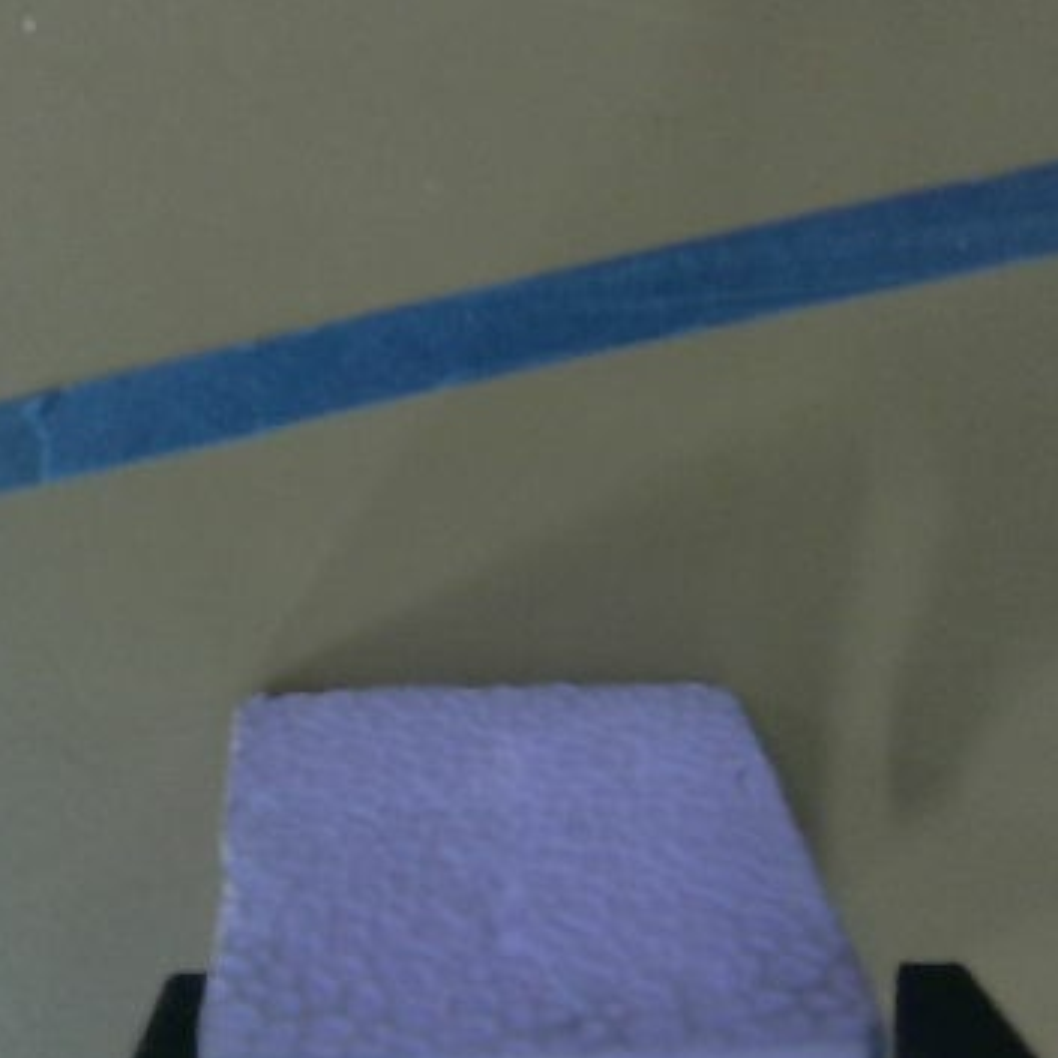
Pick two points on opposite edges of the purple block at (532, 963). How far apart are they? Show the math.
Real size ~ 5.6 cm
Endpoints: (214, 963), (858, 963)
Size in pixels = 858 - 214 = 644 px
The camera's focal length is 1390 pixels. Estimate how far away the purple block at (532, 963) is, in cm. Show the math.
Depth = focal length * real size / size in pixels = 1390 * 5.6 / 644 = 12.1 cm
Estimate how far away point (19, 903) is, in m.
0.175
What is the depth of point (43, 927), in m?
0.176
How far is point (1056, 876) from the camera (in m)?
0.184
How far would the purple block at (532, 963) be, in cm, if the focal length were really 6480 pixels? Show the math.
Depth = focal length * real size / size in pixels = 6480 * 5.6 / 644 = 56.3 cm
